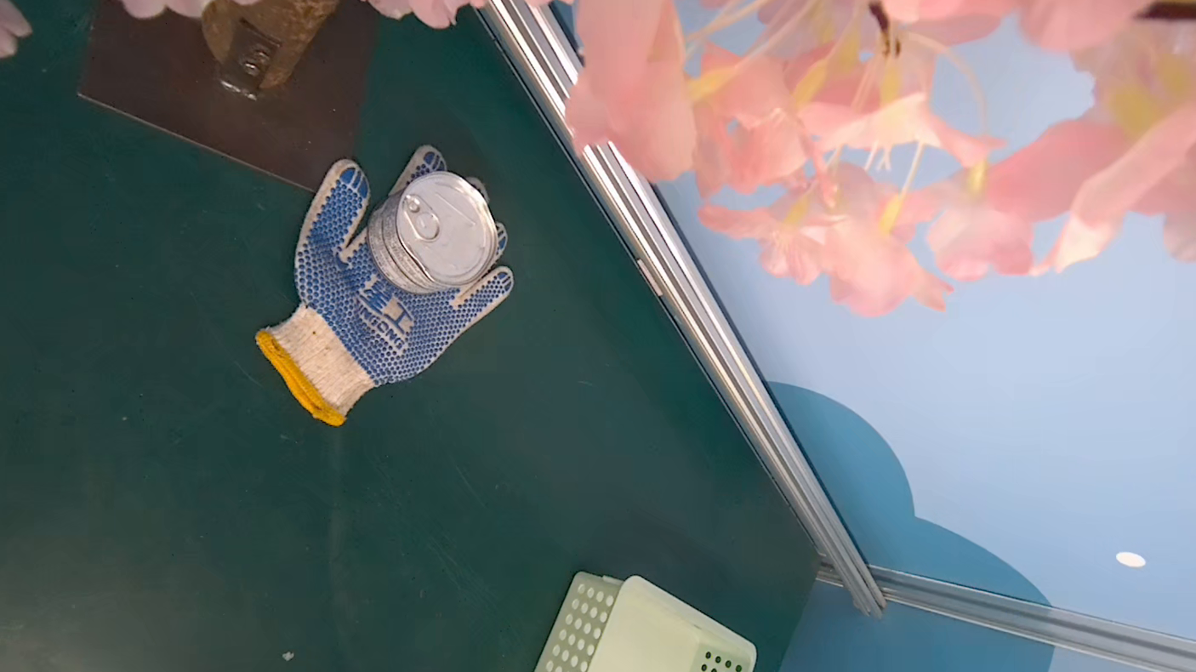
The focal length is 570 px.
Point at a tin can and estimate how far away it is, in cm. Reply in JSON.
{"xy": [430, 233], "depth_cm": 39.9}
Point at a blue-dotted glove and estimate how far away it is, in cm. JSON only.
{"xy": [367, 333], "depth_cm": 42.7}
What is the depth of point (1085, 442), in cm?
51.4
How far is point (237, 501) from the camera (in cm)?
38.5
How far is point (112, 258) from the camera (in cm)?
33.5
